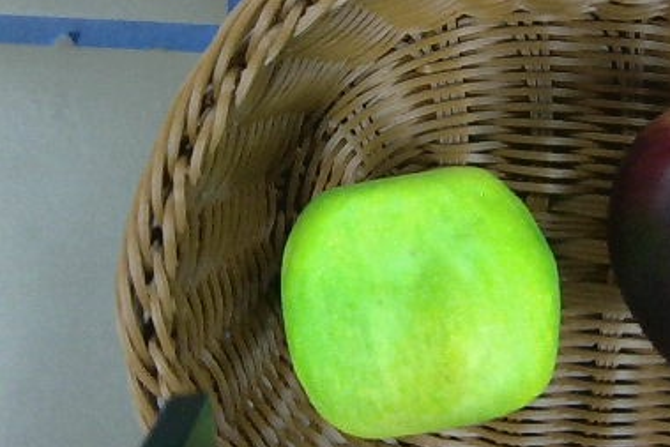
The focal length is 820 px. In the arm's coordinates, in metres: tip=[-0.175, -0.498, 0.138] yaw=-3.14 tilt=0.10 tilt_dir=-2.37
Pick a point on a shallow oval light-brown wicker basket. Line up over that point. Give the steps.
Shallow oval light-brown wicker basket: at (497, 23)
Where the gripper would land: (429, 324)
Error right in the picture ≈ 0.030 m
Error up in the picture ≈ 0.081 m
Picture right, in the arm's axes = (cos(yaw), sin(yaw)) = (cos(-3.14), sin(-3.14)) = (-1.000, -0.002)
Picture up, in the arm's axes = (-sin(yaw), cos(yaw)) = (0.002, -1.000)
Move = error right × picture right + error up × picture up = 0.030 × (-1.000, -0.002) + 0.081 × (0.002, -1.000) = (-0.030, -0.081) m
Goal = tip + move = (-0.175, -0.498) + (-0.030, -0.081) = (-0.205, -0.579) m
Distance to move = √((-0.030)² + (-0.081)²) = 0.086 m
Lined up before moving (within 0.02 m)? 0.086 ≥ 0.02, so no
